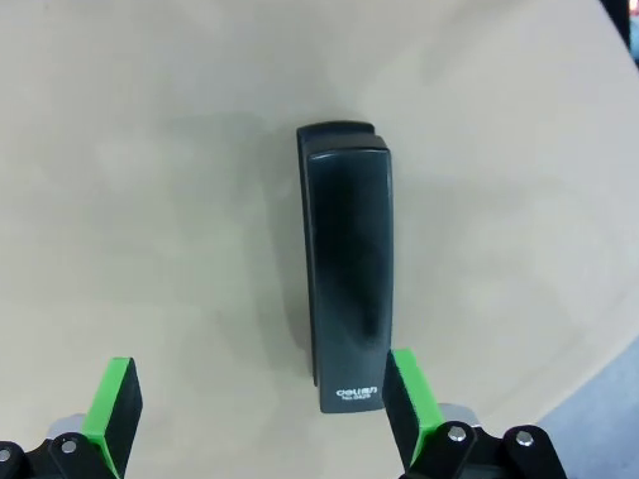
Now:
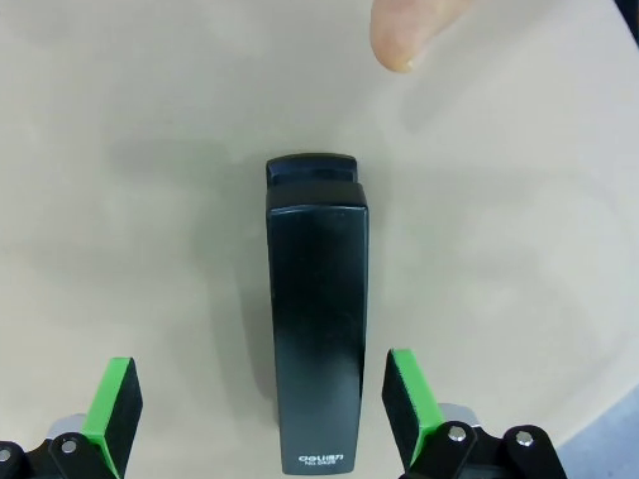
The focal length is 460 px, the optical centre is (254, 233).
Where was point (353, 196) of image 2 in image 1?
[377, 143]
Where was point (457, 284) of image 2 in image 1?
[466, 237]
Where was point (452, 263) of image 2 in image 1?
[461, 217]
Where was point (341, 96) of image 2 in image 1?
[357, 73]
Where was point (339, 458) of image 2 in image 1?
[373, 391]
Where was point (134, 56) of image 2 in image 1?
[177, 42]
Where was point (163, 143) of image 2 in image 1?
[204, 117]
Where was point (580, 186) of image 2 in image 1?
[570, 147]
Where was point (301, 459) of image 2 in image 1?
[339, 393]
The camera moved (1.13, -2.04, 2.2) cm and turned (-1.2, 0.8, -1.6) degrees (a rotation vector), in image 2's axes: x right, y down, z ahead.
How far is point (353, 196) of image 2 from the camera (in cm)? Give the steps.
Same point in image 1: (377, 143)
Lens distortion: small
Without the rotation = (377, 143) rotated by (1.2, -0.8, 1.6) degrees = (373, 137)
Parallax in y = 137 − 196 = -59 px
Pixels from centre = 137 − 233 = -96 px
Depth = (focal length × move down − pixels from centre × move ahead) / parallax = (460 × (-2.04) − (-96) × 2.2) / (-59) = (-938.4 − (-211.2)) / (-59) = -727.2 / (-59) = 12.3 cm
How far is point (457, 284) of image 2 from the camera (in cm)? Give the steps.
Same point in image 1: (466, 237)
Lens distortion: too large to triangulate
Depth ≈ 17.1 cm
